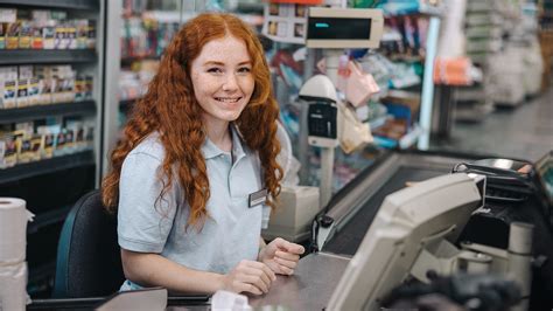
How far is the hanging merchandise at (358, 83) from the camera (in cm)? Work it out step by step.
Edges: (340, 66), (366, 102)
Real size ≈ 21.8 cm
Size in the image = √((366 − 340)² + (102 − 66)²) = 44 px
Focal length ≈ 720 px
Distance from the camera = focal length × real size ÷ size in the image = 720 × 21.8 ÷ 44 = 356.7 cm
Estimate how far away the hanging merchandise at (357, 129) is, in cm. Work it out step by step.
Edges: (346, 103), (347, 153)
Real size ≈ 23.8 cm
Size in the image = √((347 − 346)² + (153 − 103)²) = 50 px
Distance from the camera = focal length × real size ÷ size in the image = 720 × 23.8 ÷ 50 = 342.7 cm
